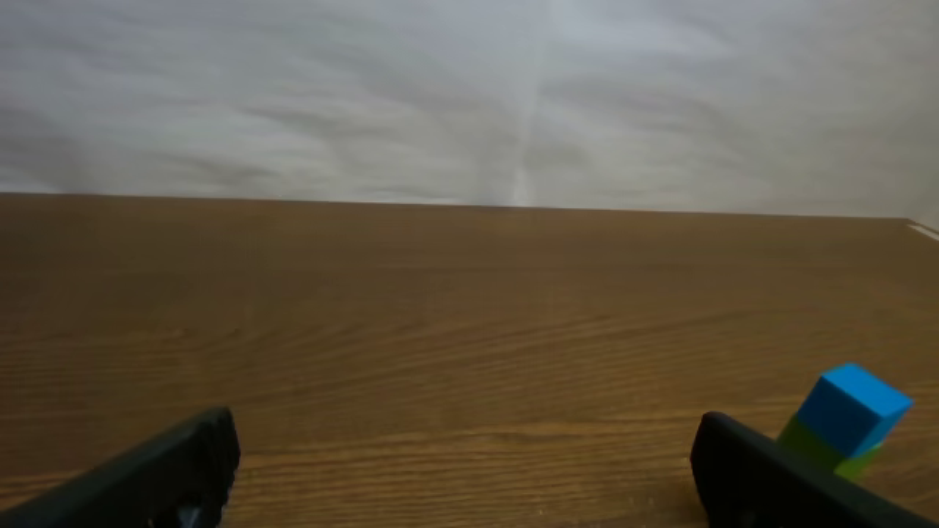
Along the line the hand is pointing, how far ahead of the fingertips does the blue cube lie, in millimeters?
107 mm

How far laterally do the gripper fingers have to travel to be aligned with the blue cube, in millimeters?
187 mm right

